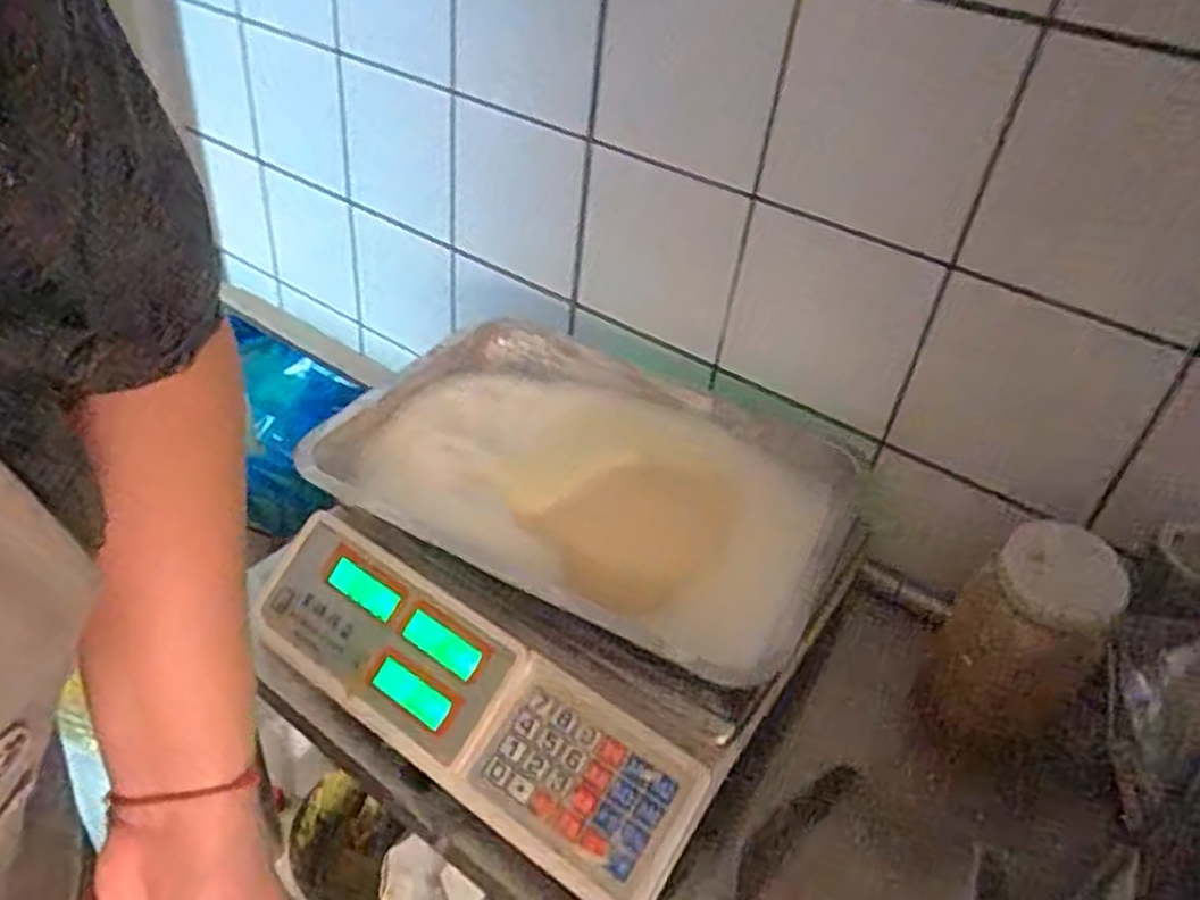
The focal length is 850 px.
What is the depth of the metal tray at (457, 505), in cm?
59.8
